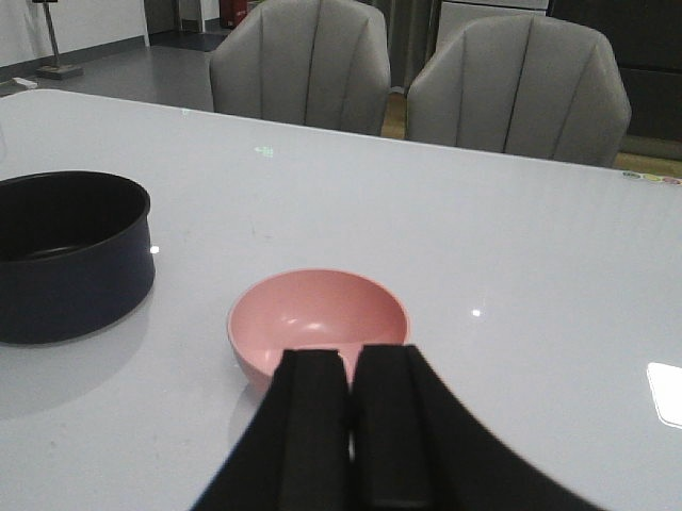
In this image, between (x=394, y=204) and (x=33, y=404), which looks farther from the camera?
(x=394, y=204)

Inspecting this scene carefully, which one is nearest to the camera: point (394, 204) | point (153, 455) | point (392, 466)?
point (392, 466)

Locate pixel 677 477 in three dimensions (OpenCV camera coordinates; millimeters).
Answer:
(230, 159, 357)

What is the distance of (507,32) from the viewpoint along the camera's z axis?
1229 mm

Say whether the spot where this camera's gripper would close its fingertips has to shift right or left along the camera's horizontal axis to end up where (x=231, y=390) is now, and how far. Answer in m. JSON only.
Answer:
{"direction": "left", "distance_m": 0.084}

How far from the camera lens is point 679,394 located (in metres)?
0.424

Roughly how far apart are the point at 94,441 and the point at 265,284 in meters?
0.161

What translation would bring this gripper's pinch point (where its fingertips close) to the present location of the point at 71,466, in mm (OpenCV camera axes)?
(-174, 112, 224)

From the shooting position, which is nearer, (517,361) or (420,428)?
(420,428)

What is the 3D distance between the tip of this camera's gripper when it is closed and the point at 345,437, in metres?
0.034

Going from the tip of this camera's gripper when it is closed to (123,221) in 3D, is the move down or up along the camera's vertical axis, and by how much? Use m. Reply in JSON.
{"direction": "up", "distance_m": 0.054}

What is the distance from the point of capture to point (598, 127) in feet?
3.666

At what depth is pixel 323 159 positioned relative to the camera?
0.821 m

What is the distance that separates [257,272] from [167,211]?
178 mm

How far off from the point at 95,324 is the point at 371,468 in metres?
0.433

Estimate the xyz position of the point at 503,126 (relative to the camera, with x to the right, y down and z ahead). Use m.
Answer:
(0.399, -0.282, 1.268)

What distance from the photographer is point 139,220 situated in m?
0.451

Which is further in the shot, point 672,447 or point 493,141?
point 493,141

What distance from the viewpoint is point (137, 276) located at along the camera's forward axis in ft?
1.554

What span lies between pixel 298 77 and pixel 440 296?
102.8 cm

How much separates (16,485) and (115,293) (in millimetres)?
168

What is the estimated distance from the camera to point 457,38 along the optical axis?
122.7cm

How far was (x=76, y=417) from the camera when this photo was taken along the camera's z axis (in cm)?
37.3

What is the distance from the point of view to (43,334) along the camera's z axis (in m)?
0.433

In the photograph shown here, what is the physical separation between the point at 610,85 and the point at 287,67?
2.521ft

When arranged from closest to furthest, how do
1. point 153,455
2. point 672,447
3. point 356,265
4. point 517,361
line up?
point 153,455 → point 672,447 → point 517,361 → point 356,265

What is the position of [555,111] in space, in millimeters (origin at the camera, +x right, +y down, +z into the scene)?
(493, -299, 1195)
